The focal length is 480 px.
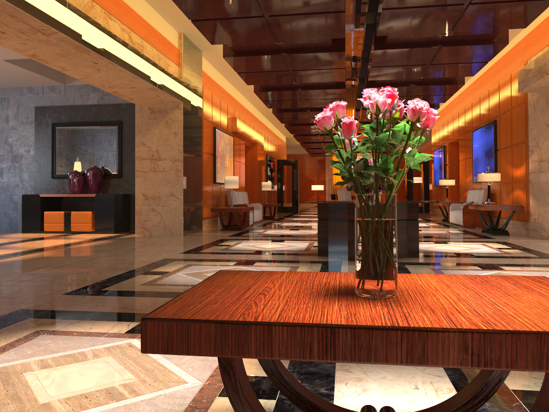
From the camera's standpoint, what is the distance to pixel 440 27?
698 cm

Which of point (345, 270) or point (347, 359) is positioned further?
point (345, 270)

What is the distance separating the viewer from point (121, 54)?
23.2ft

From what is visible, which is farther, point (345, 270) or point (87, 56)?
point (87, 56)

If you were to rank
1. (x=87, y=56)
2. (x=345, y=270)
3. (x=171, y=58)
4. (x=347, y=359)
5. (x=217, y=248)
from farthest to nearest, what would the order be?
(x=171, y=58) → (x=217, y=248) → (x=87, y=56) → (x=345, y=270) → (x=347, y=359)

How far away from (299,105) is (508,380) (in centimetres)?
1135

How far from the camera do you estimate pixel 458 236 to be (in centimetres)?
921

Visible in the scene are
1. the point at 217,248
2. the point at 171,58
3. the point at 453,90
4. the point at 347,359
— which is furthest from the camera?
the point at 453,90

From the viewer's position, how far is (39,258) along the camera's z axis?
20.5 ft

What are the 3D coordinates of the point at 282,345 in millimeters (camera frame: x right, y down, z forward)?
(17, 355, 1063)

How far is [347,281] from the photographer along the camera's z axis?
1.57 metres

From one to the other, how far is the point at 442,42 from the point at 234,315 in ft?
25.8

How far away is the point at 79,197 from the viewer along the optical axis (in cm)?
1082

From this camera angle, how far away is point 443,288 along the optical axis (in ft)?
4.72

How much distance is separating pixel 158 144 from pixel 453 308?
9170 mm

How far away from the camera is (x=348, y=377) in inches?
83.9

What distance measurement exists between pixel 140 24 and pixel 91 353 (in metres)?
6.63

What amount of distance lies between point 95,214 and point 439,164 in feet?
41.6

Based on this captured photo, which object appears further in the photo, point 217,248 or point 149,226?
point 149,226

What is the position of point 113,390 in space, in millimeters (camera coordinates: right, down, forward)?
(-681, 858, 2007)

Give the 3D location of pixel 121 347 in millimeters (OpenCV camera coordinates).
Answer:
(-827, 869, 2567)

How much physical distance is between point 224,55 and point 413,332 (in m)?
8.00

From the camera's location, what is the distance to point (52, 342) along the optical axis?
2.67 metres
